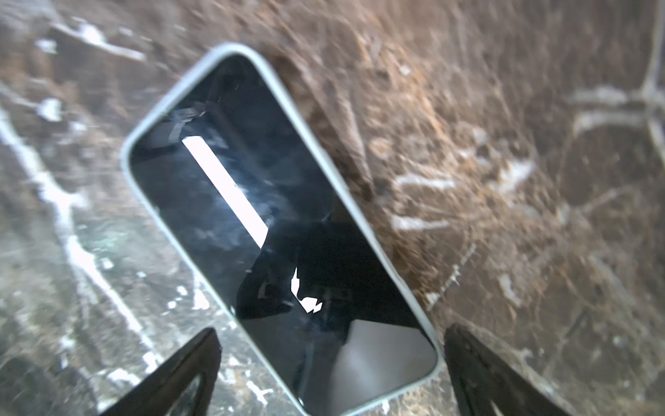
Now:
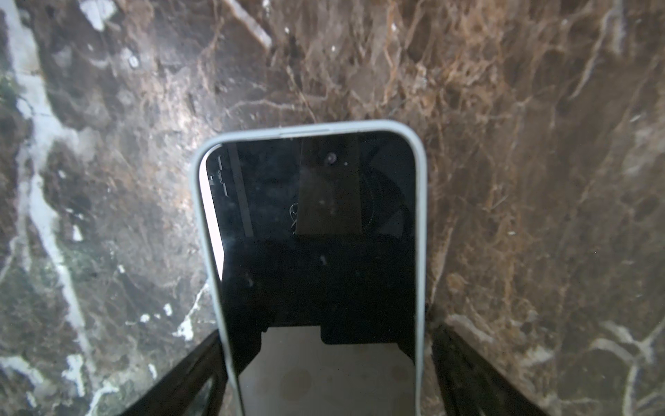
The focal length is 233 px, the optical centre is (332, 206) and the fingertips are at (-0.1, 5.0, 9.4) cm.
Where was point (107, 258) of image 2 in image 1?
[131, 271]
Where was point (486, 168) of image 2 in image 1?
[345, 30]
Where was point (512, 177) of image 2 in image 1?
[373, 21]
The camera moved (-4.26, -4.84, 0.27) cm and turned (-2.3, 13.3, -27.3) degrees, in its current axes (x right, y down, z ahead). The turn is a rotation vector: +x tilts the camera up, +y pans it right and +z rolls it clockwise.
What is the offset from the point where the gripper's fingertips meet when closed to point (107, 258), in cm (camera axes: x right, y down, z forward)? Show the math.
Match in image 1: (131, 271)
Lens distortion: small
Without the rotation = (131, 271) rotated by (2.3, -13.3, 27.3) degrees = (4, 136)
Parallax in y = 136 − 258 = -122 px
Pixels from centre = 136 − 206 = -70 px
Depth = (focal length × move down − pixels from centre × move ahead) ÷ parallax = (233 × (-4.84) − (-70) × 0.27) ÷ (-122) = (-1127.72 − (-18.9)) ÷ (-122) = -1108.82 ÷ (-122) = 9.1 cm
Right of the camera = (x − centre x) × depth ÷ focal length = (107 − 332) × 9.1 ÷ 233 = -8.8 cm
Down from the camera = (y − centre y) × depth ÷ focal length = (258 − 206) × 9.1 ÷ 233 = 2.0 cm
From the fingertips = (right, down, depth) − fingertips = (-8.8, 2.0, 9.1) − (-0.1, 5.0, 9.4) = (-8.7, -3.0, -0.3) cm
Would closing now pinch that exact spot? no
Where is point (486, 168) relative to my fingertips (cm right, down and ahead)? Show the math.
Match in image 1: (345, 30)
Lens distortion: small
Without the rotation = (345, 30) rotated by (2.3, -13.3, 27.3) degrees = (375, 34)
Parallax in y = 34 − 168 = -134 px
Pixels from centre = 34 − 206 = -172 px
Depth = (focal length × move down − pixels from centre × move ahead) ÷ parallax = (233 × (-4.84) − (-172) × 0.27) ÷ (-134) = (-1127.72 − (-46.44)) ÷ (-134) = -1081.28 ÷ (-134) = 8.1 cm
Right of the camera = (x − centre x) × depth ÷ focal length = (486 − 332) × 8.1 ÷ 233 = 5.4 cm
Down from the camera = (y − centre y) × depth ÷ focal length = (168 − 206) × 8.1 ÷ 233 = -1.3 cm
From the fingertips = (right, down, depth) − fingertips = (5.4, -1.3, 8.1) − (-0.1, 5.0, 9.4) = (5.5, -6.3, -1.3) cm
Would closing now pinch that exact spot? no
